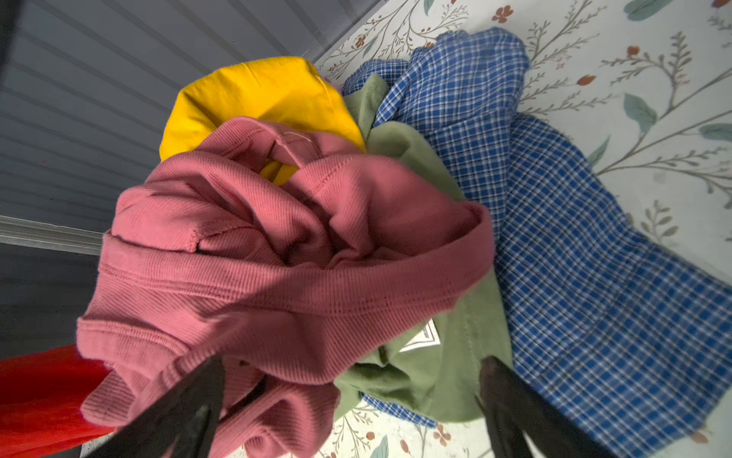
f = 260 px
Q1. how far left or right do the fingers have to go to be in line with the white label
A1. 0.052 m to the right

Q2. How long is a straight line from the fingertips to the dusty pink cloth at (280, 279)?
A2. 0.051 m

